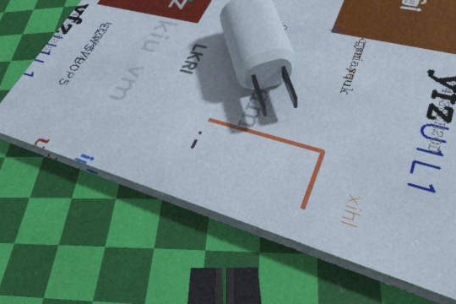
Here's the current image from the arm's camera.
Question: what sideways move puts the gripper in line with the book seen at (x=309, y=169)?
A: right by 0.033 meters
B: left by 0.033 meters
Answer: A

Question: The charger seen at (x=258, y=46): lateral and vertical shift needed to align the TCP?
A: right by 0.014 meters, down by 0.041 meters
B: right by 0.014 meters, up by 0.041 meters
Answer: B

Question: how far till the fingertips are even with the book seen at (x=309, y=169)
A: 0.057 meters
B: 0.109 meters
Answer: A

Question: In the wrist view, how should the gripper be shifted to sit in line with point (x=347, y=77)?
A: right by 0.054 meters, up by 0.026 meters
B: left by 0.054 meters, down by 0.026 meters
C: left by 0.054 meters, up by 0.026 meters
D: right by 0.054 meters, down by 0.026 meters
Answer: A

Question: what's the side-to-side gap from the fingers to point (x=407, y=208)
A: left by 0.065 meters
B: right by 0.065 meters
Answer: B

